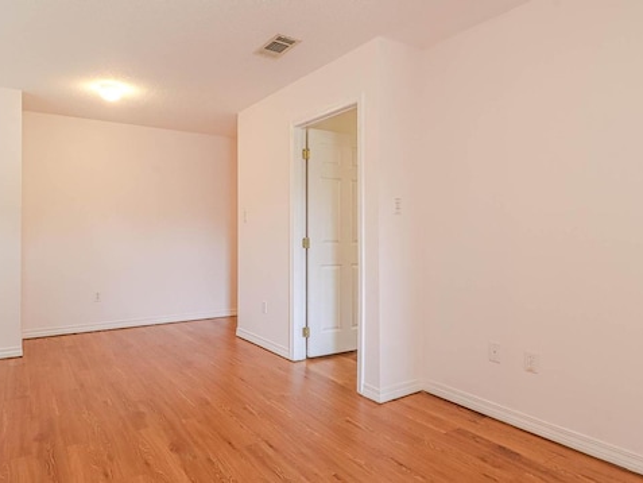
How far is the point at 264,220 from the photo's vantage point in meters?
4.10

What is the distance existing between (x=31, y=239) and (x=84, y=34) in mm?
2645

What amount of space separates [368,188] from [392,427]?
1.49m

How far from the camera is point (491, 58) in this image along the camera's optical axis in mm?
2655

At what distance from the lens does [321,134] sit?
12.6 ft

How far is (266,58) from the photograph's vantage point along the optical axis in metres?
3.13

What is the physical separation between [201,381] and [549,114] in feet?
9.26

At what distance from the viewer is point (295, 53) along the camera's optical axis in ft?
9.96

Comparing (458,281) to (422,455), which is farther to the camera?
(458,281)

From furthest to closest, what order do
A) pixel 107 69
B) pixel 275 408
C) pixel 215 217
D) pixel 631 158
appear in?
pixel 215 217 → pixel 107 69 → pixel 275 408 → pixel 631 158

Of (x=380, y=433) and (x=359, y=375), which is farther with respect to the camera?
(x=359, y=375)

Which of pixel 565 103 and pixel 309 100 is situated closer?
pixel 565 103

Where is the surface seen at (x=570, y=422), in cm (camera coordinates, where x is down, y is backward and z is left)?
(93, -230, -127)

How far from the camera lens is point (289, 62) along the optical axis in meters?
3.21

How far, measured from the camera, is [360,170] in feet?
9.68

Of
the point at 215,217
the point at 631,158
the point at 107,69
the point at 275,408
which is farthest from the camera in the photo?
the point at 215,217

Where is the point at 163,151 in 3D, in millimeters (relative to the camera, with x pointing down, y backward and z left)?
(-1127, -5154, 1988)

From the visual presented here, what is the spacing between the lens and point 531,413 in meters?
2.46

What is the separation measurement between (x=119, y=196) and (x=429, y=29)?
3.81 m

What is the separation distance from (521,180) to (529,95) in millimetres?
471

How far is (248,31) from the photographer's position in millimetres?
2700

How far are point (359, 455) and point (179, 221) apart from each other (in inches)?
157

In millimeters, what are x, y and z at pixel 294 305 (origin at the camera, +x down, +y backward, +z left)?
(563, -3714, 247)
